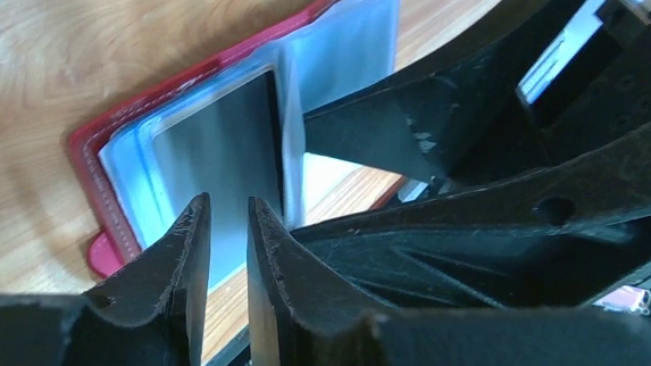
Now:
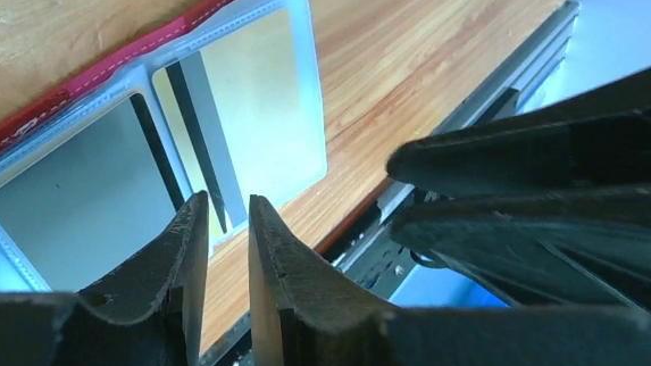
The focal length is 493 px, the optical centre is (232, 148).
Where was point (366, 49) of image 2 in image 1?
[404, 47]
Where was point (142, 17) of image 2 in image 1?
out of view
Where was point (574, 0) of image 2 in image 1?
hidden
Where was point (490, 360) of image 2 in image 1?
on the gripper
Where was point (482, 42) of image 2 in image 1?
hidden
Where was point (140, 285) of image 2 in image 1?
on the gripper
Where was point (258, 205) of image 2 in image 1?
on the gripper
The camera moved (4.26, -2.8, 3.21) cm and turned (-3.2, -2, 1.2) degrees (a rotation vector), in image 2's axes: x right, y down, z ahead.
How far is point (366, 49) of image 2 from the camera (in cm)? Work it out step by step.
Match in image 1: (404, 47)
Lens distortion: small
Without the rotation = (404, 47) rotated by (3.2, 2, -1.2) degrees = (424, 13)
Shift in x = 424 - 366 = 58 px
Pixels from centre = 424 - 232 = 192 px
Depth = (focal length * move right - pixels from centre * move ahead) / shift = (493 * 4.26 - 192 * 3.21) / 58 = (2100.18 - 616.32) / 58 = 1483.86 / 58 = 25.6 cm
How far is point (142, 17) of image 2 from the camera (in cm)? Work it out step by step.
Match in image 1: out of view, so can't triangulate
Estimated depth ~ 15.2 cm
